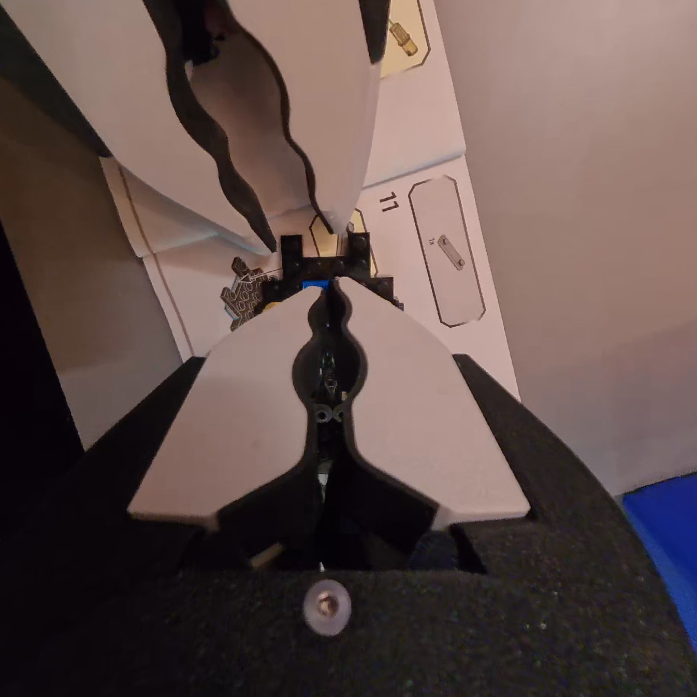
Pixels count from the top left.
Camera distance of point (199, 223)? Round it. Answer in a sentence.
The depth of point (199, 223) is 15 cm.

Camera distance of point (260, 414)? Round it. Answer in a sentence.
The depth of point (260, 414) is 8 cm.

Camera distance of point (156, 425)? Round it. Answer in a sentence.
The depth of point (156, 425) is 8 cm.

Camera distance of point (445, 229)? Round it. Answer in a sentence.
The depth of point (445, 229) is 15 cm.

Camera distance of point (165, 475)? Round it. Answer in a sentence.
The depth of point (165, 475) is 7 cm.

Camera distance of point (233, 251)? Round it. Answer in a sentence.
The depth of point (233, 251) is 16 cm.

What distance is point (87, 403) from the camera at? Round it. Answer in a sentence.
Seen from the camera, point (87, 403) lies at a depth of 18 cm.

